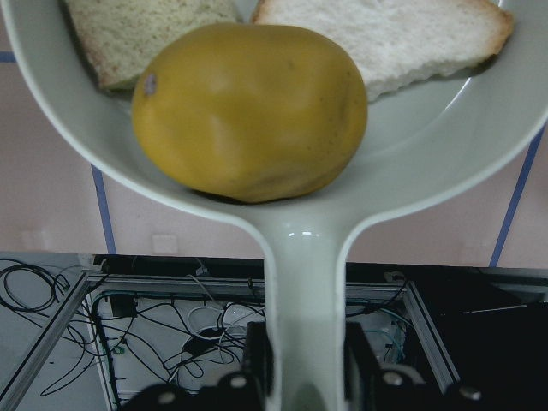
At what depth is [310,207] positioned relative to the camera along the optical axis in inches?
5.93

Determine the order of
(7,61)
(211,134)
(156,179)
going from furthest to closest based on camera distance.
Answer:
1. (7,61)
2. (156,179)
3. (211,134)

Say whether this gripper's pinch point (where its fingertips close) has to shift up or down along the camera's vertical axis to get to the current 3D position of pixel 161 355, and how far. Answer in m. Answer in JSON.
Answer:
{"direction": "down", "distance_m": 0.523}

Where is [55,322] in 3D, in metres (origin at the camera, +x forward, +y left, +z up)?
(1.206, 0.670, -0.355)

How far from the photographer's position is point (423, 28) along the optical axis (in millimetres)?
179

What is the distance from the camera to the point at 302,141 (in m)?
0.130

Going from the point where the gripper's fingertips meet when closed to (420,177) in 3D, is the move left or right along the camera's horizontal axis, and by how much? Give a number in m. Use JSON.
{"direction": "right", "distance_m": 0.047}

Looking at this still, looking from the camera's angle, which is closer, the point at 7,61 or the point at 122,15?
the point at 122,15

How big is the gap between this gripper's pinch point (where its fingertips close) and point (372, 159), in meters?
0.090

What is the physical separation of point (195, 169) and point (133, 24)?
3.32 inches

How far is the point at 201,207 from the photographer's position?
0.138 meters

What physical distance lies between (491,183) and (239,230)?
290mm

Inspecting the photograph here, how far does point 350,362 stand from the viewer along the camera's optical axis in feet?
0.456

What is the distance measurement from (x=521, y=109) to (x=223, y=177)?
0.381ft

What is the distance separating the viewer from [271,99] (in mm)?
124

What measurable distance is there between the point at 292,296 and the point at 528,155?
0.402 m

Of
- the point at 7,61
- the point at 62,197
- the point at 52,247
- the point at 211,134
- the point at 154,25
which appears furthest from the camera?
the point at 52,247

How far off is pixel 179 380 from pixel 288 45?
1.695m

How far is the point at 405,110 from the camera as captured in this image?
0.622 feet

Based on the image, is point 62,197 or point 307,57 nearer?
point 307,57

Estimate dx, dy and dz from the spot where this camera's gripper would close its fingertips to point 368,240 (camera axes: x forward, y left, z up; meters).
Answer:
(0.316, -0.099, 0.016)

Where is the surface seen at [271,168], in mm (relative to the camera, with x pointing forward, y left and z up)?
(130, 1, 12)

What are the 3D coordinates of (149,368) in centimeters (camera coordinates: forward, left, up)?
(156.9, 49.8, -64.3)

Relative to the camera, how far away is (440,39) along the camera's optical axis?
0.584 feet

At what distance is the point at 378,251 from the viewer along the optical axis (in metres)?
0.483

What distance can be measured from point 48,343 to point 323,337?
1264mm

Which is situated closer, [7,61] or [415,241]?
[7,61]
